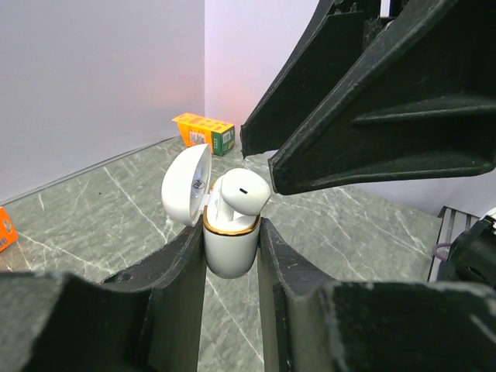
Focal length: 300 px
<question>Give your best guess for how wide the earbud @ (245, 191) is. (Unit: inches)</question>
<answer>0.7 in</answer>
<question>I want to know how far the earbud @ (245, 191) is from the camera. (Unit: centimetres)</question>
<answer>10.4 cm</answer>
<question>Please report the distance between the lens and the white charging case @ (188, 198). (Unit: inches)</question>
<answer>4.4 in</answer>
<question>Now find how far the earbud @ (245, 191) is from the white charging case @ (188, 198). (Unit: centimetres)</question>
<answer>2.3 cm</answer>
